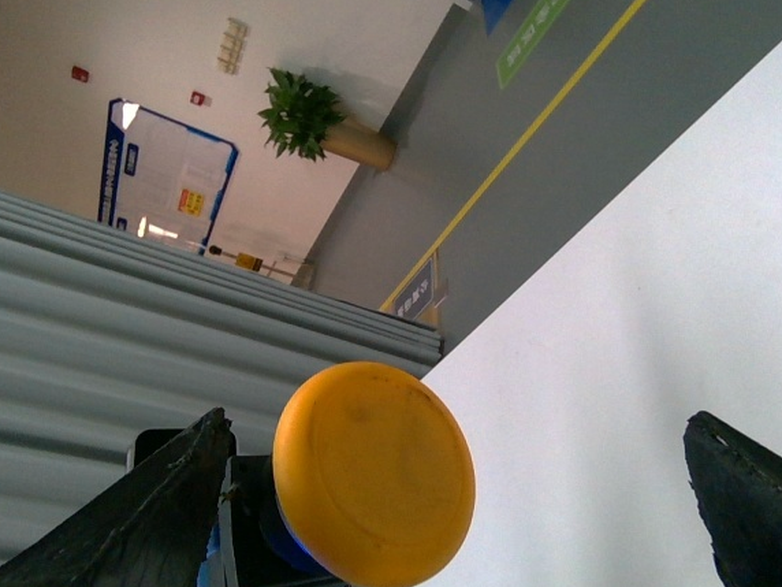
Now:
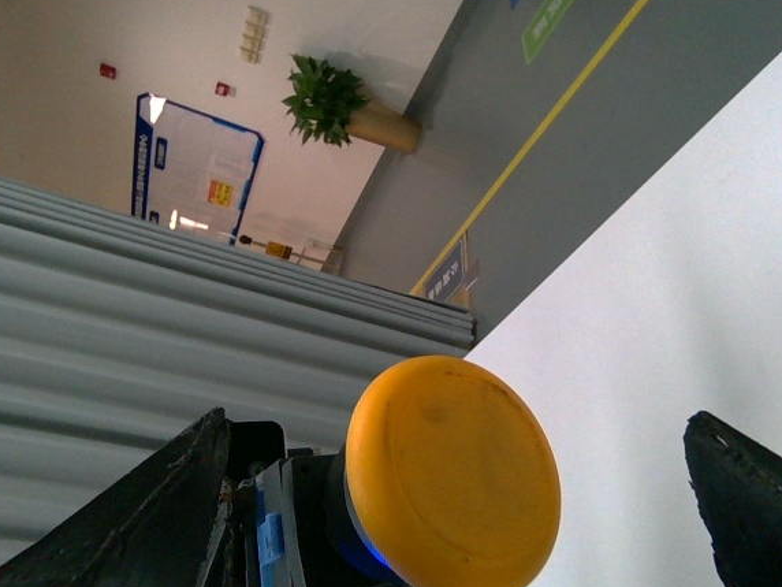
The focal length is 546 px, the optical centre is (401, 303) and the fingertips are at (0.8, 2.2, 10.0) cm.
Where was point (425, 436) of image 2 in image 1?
[348, 433]
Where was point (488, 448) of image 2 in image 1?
[408, 446]
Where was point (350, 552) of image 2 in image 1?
[279, 544]
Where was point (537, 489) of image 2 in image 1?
[452, 485]
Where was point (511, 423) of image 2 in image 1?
[432, 425]
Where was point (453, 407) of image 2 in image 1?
[377, 408]
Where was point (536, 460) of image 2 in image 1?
[453, 460]
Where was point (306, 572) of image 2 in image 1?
[239, 565]
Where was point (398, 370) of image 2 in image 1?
[328, 373]
